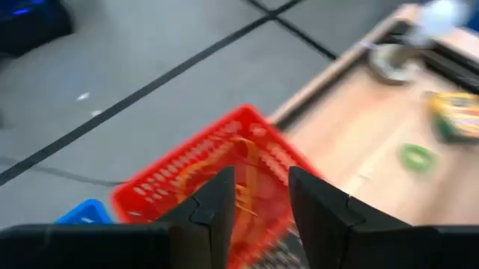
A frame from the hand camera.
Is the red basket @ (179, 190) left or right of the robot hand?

Left

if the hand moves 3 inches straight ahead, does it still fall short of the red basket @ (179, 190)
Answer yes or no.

Yes

